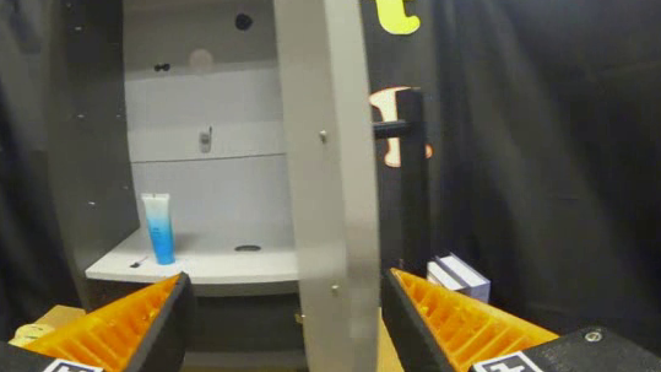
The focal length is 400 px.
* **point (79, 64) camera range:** 52.9 centimetres
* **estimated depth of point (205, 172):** 77.8 centimetres
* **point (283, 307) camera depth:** 77.1 centimetres
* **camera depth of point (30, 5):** 97.1 centimetres
